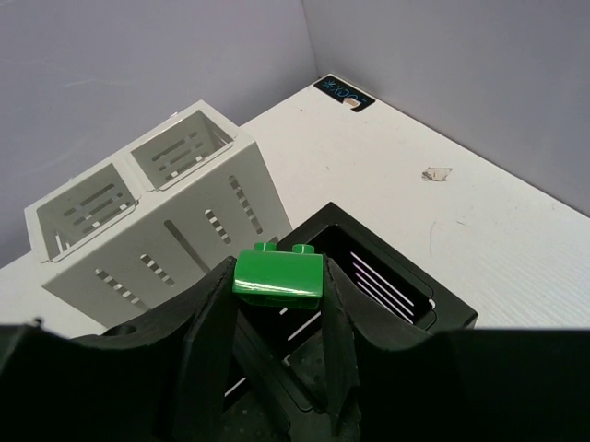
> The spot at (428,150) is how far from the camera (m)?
0.417
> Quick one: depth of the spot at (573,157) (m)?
0.304
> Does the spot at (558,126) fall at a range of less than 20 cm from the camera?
No.
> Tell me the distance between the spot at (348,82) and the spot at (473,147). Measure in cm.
22.7
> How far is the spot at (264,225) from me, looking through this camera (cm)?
35.0
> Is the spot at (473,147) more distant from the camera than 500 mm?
No.
